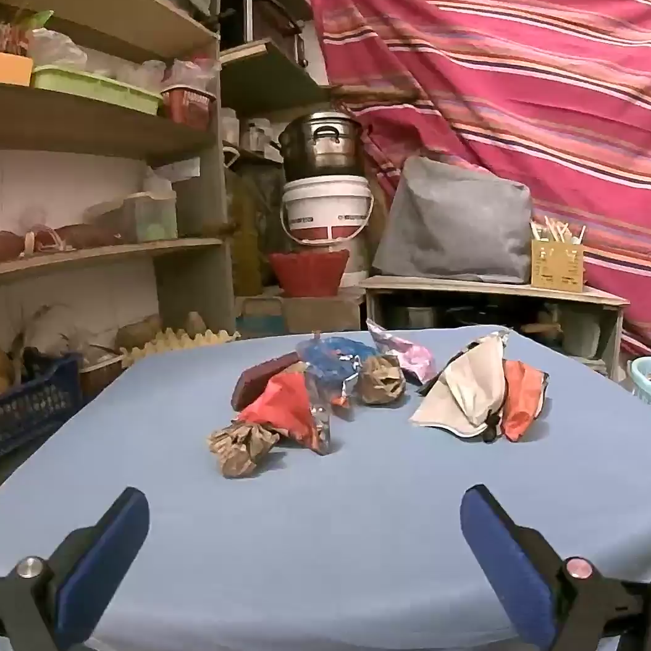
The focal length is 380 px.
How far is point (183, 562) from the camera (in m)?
0.207
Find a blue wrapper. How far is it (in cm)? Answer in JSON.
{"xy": [333, 357], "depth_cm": 38.9}
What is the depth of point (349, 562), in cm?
20.2
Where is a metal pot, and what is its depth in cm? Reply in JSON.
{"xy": [320, 141], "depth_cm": 103.8}
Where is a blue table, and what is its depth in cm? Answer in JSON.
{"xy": [302, 564], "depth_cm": 20.4}
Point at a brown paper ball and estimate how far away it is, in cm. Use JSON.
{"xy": [241, 447], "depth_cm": 28.4}
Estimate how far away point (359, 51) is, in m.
1.059
